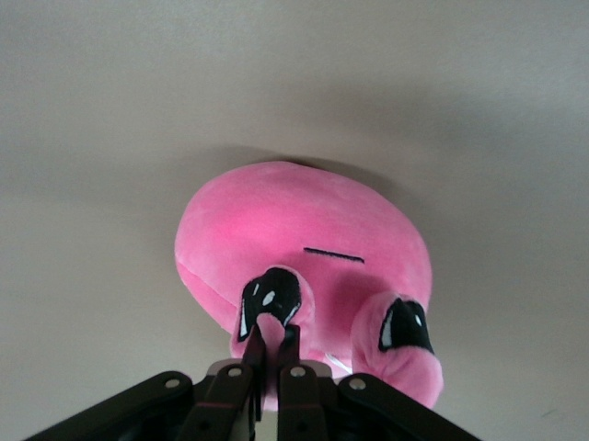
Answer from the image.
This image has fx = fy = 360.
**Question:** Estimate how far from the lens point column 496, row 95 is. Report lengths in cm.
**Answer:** The depth is 27.6 centimeters.

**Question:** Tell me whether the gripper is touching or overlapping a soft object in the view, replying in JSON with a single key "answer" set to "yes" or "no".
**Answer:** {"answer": "yes"}

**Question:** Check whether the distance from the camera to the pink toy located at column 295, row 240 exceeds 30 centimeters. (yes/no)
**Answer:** No

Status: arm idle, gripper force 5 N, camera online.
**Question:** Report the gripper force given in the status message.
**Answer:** The gripper force is 5 N.

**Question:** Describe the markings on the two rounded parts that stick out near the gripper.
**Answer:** They have black patches with small white highlights.

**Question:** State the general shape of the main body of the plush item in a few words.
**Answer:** A rounded, oval blob

